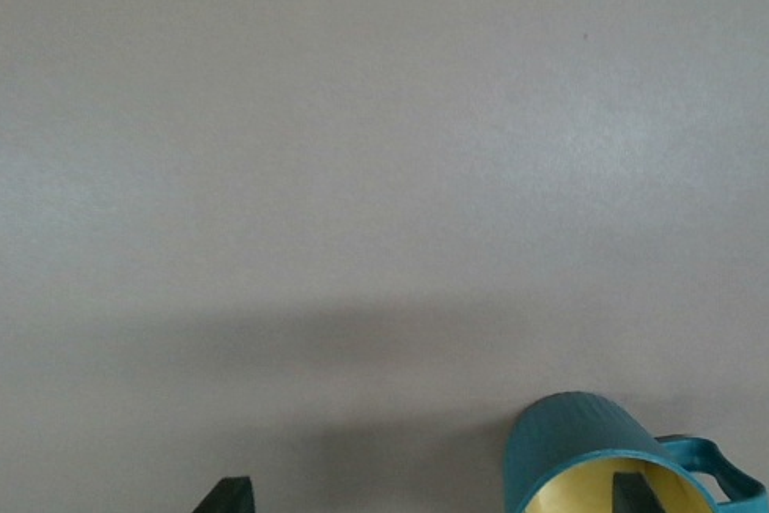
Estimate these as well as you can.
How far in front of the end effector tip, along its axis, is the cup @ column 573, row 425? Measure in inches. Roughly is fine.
Still 4 inches.
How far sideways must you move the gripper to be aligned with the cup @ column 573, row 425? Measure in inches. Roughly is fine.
Probably 2 inches to the right.
